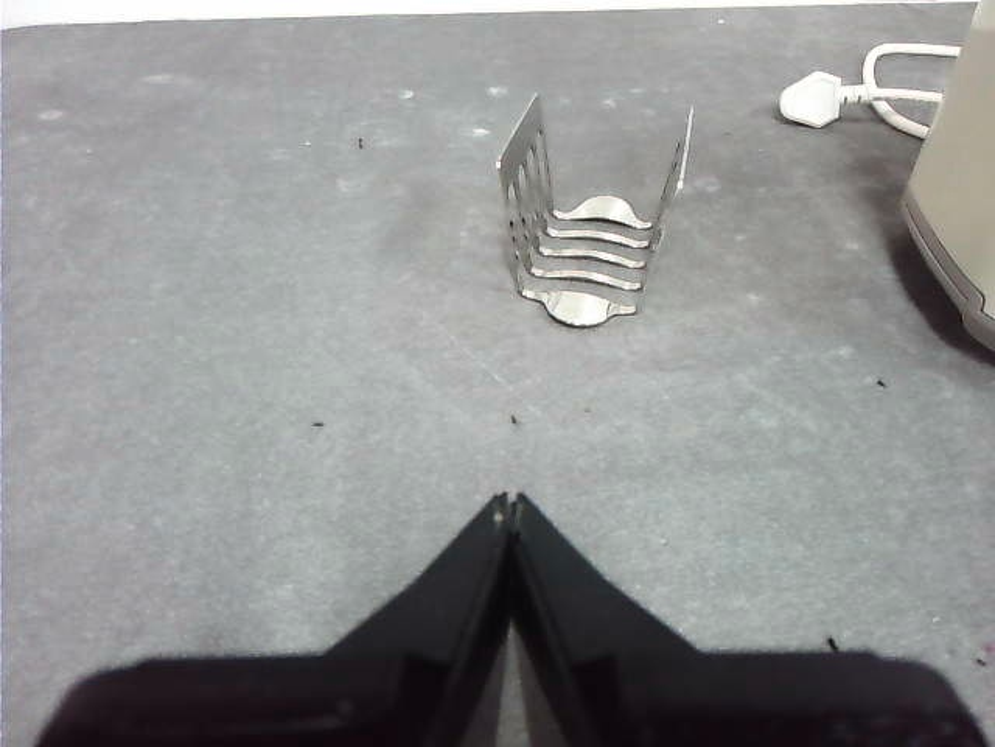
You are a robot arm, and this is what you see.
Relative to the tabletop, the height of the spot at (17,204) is 0 mm.
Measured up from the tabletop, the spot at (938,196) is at 37 mm.
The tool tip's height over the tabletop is 78 mm.
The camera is 186 mm above the tabletop.
